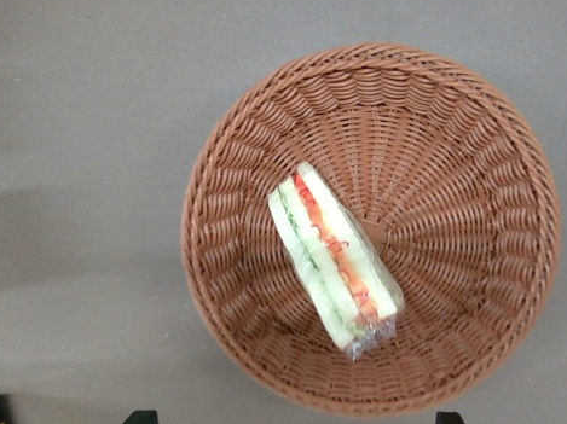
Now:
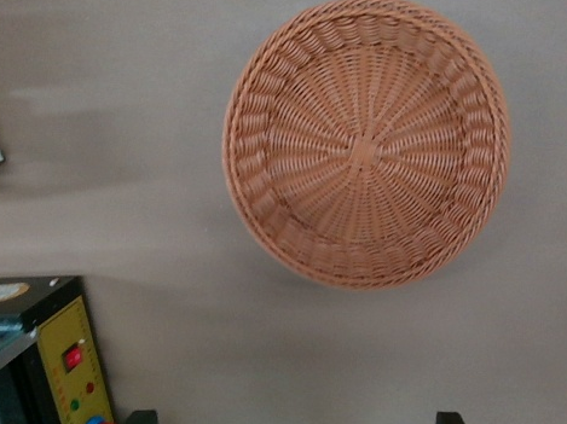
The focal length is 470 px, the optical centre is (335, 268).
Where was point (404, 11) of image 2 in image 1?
[416, 62]
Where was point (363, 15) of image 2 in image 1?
[362, 68]
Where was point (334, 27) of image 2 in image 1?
[325, 84]
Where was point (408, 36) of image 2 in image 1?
[420, 94]
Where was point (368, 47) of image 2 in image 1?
[369, 109]
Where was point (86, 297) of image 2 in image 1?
[11, 423]
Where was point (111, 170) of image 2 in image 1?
[47, 263]
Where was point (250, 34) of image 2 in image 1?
[221, 95]
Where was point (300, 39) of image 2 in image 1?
[281, 99]
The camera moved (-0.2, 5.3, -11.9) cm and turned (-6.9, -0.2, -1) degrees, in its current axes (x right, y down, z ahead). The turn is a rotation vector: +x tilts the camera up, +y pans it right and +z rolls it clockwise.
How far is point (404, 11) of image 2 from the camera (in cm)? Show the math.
Match in image 1: (416, 62)
Lens distortion: small
Corrected for the turn = (416, 62) rotated by (6.9, 0.2, 1) degrees = (427, -8)
Disparity in x = 427 - 404 = 23 px
Pixels from centre = 427 - 335 = 92 px
Depth = (focal length · move right - pixels from centre · move ahead) / disparity = (470 · (-0.2) - 92 · (-11.9)) / 23 = (-94 - (-1094.8)) / 23 = 1000.8 / 23 = 43.5 cm
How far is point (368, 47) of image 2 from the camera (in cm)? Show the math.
Match in image 1: (369, 109)
Lens distortion: small
Corrected for the turn = (369, 109) rotated by (6.9, 0.2, 1) degrees = (376, 44)
Disparity in x = 376 - 368 = 8 px, too small to triangulate
Estimated depth ≈ 48.1 cm
